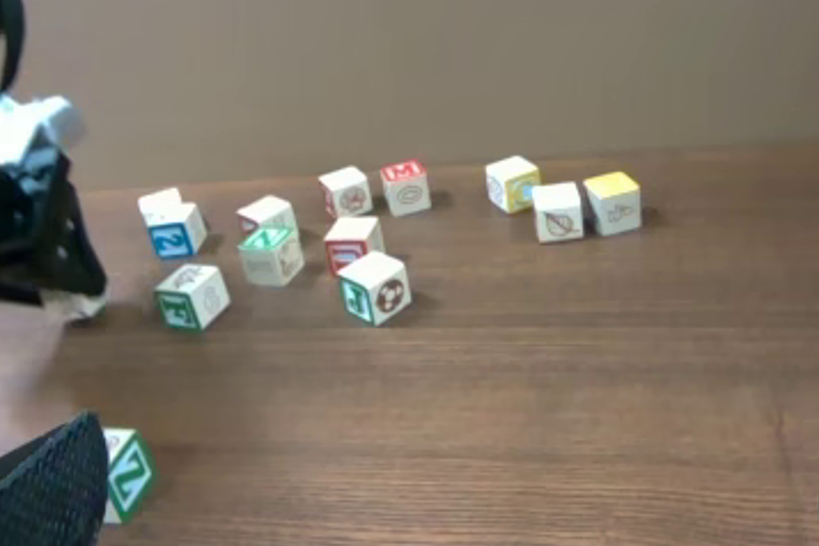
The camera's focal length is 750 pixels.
> An arm moving in from the image's right side grabs the first object it reaches horizontally. Which is it, the red-faced cube near [352, 237] or the green-lettered cube near [134, 469]?
the red-faced cube
> To tow the red-faced cube near [352, 237] farther from the green-lettered cube near [134, 469], which way should the robot drag it, right or left?
right
